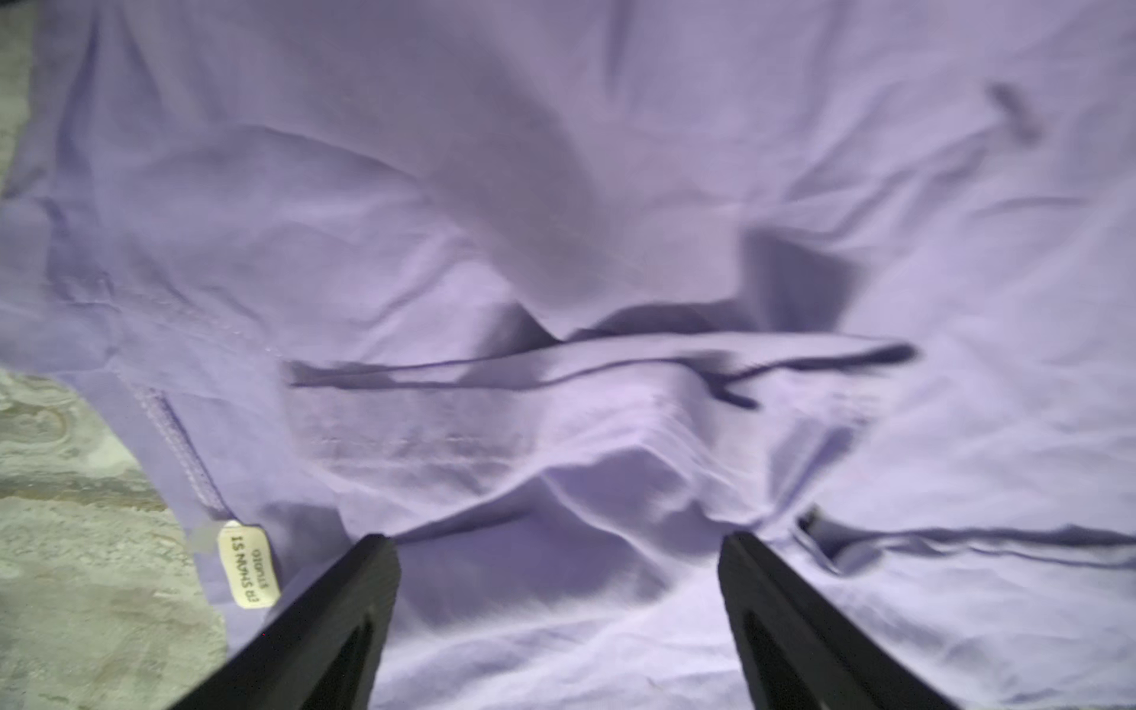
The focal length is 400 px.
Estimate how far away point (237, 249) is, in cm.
11.3
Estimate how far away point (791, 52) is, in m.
0.102
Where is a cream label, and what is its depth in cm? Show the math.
Position in the image: (249, 565)
Opposite edges: (224, 570), (273, 560)
Span in the image = sqrt((273 - 224)**2 + (570 - 560)**2) = 50 px
Real span ~ 2.0 cm
Distance from the camera = focal length * real span / span in the image = 400 * 2.0 / 50 = 16.0 cm
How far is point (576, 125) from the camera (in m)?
0.106
